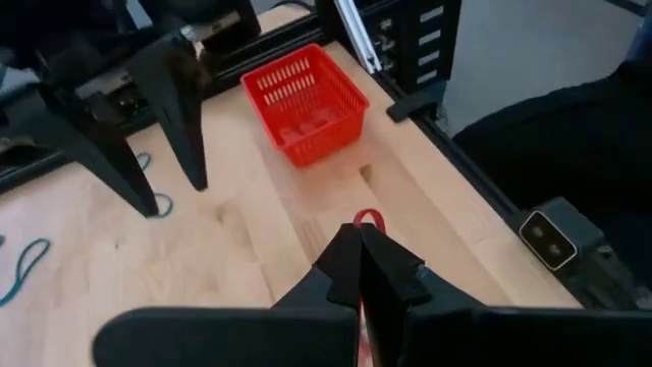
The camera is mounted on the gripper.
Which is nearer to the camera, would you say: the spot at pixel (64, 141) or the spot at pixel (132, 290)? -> The spot at pixel (64, 141) and the spot at pixel (132, 290) differ in depth, and the closer of them is the spot at pixel (64, 141).
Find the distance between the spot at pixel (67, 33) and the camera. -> The spot at pixel (67, 33) is at a depth of 6.5 in.
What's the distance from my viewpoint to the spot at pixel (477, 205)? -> The depth of the spot at pixel (477, 205) is 12.9 in.
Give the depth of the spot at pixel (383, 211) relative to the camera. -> From the lens, the spot at pixel (383, 211) is about 13.5 in away.
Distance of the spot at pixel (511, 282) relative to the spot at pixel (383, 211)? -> Measured in 3D, the distance from the spot at pixel (383, 211) to the spot at pixel (511, 282) is 5.2 in.
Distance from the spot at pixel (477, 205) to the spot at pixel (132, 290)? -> The direct distance between the spot at pixel (132, 290) and the spot at pixel (477, 205) works out to 14.6 in.
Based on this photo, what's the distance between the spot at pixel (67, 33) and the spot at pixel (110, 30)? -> Going straight from the spot at pixel (67, 33) to the spot at pixel (110, 30) covers 0.7 in.
